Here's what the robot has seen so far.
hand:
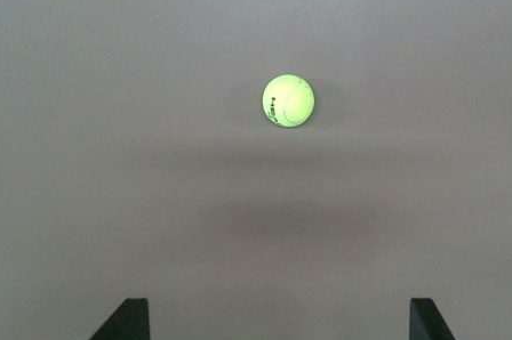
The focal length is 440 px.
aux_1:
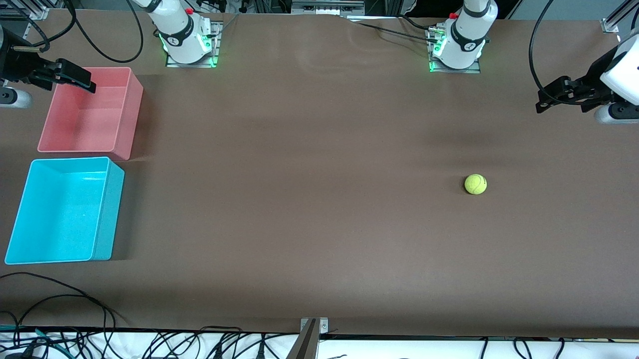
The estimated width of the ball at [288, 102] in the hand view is seven centimetres.
